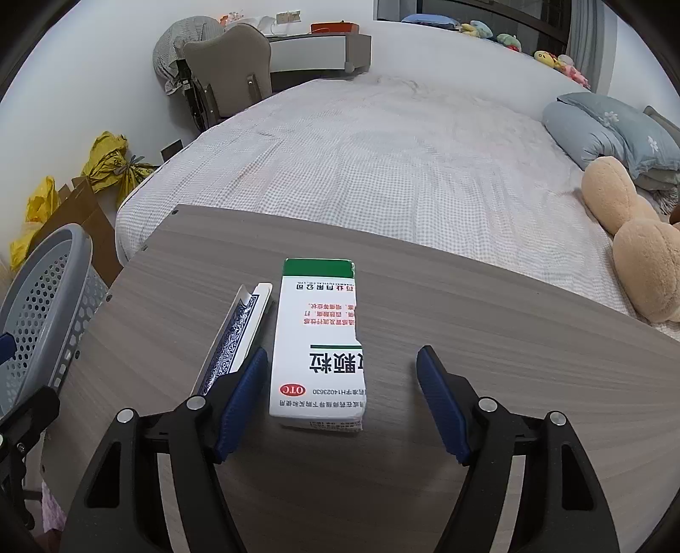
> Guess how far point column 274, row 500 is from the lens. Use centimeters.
8.9 cm.
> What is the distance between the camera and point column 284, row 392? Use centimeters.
9.5 cm.
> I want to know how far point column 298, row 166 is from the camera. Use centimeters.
42.1 cm.
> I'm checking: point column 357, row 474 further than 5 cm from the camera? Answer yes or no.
Yes.
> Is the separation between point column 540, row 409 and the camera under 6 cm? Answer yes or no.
No.
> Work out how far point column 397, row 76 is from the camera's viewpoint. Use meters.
1.103 m.
